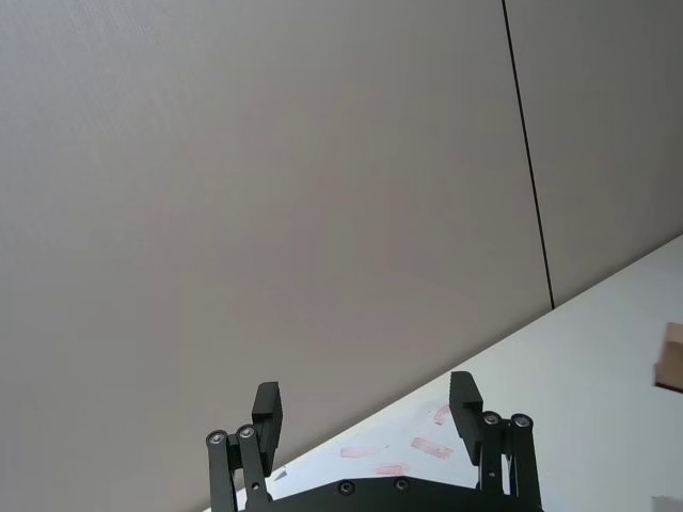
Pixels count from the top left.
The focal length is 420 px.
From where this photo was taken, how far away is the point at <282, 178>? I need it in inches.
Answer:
14.6 inches
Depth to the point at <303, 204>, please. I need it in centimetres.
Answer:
38.4 centimetres
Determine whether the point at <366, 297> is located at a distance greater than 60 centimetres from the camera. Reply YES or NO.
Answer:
NO
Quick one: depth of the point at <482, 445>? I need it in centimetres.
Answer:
15.1 centimetres
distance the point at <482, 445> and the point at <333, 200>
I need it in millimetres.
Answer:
278 millimetres
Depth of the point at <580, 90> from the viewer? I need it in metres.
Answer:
0.508 metres
